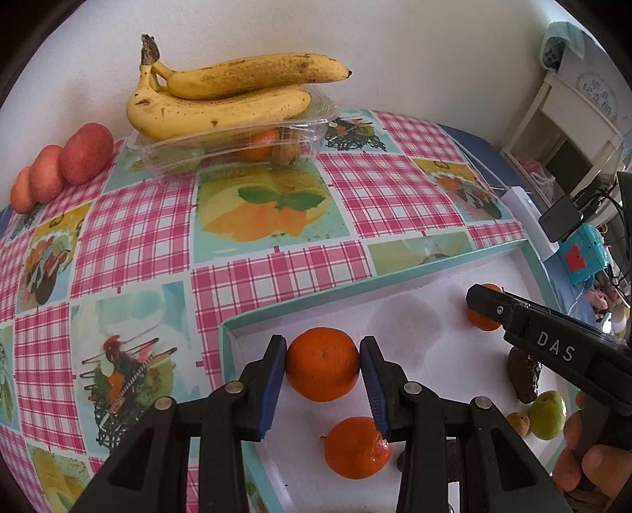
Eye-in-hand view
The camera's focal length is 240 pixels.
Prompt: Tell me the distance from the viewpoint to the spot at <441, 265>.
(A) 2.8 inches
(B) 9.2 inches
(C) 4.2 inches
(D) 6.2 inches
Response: D

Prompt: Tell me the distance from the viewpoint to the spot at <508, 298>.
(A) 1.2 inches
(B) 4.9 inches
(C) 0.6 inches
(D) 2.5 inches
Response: B

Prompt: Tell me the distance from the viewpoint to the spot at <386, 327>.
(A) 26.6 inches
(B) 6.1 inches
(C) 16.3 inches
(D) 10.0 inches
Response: B

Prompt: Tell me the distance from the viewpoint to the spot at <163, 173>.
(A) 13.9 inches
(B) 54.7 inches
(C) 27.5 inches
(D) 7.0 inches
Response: D

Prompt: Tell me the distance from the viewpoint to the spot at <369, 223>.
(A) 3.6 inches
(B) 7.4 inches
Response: B

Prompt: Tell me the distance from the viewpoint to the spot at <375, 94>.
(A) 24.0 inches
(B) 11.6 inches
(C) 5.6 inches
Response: B

